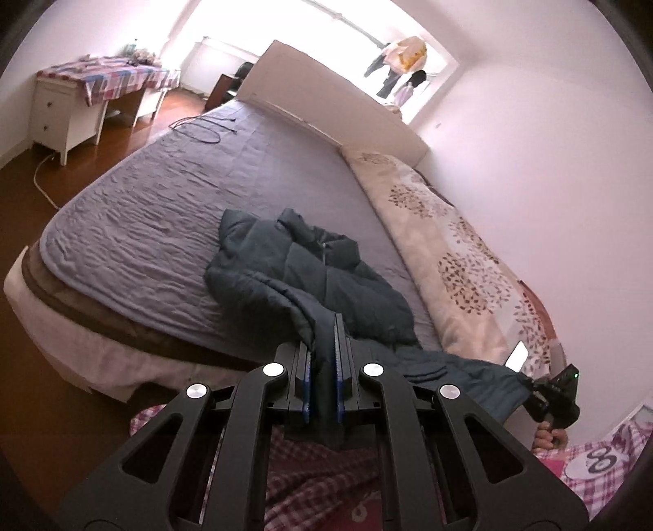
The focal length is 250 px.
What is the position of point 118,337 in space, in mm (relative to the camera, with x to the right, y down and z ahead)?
(-261, 98, 224)

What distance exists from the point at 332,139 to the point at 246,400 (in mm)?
2060

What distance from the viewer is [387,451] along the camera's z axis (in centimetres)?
4.7

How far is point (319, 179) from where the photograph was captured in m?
1.07

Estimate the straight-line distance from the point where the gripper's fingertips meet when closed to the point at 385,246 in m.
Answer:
0.88

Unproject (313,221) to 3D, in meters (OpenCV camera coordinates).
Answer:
(-0.035, -0.117, 0.748)

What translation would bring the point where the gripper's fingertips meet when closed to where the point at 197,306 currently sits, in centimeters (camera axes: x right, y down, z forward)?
(-18.8, 3.4, 19.9)

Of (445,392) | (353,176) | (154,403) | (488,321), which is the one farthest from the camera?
(353,176)

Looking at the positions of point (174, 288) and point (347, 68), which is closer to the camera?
point (174, 288)

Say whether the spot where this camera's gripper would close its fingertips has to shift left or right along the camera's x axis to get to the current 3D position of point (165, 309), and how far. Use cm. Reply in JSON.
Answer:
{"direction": "left", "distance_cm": 22.0}

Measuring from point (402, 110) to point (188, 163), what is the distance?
2.50m

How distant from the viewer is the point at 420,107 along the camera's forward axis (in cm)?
213.5

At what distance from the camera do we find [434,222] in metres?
1.15

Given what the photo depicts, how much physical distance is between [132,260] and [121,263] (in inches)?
0.79

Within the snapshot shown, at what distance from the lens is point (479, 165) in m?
1.50

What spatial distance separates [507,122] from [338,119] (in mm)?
1387

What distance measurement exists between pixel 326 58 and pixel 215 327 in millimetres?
3139

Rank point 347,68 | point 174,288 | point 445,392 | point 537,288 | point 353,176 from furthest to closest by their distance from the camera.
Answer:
point 347,68 > point 353,176 > point 537,288 > point 174,288 > point 445,392

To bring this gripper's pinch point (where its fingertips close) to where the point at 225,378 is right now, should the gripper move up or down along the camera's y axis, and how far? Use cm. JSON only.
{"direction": "down", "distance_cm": 13.0}

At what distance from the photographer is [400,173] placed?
1480 mm

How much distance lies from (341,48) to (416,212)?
2504 millimetres

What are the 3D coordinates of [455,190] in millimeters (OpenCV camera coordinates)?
(990, -523, 1646)

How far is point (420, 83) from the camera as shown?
6.538ft

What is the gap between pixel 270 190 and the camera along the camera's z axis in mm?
727

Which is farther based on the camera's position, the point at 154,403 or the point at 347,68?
the point at 347,68

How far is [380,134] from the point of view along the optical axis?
6.190 ft

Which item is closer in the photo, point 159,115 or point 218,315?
point 218,315
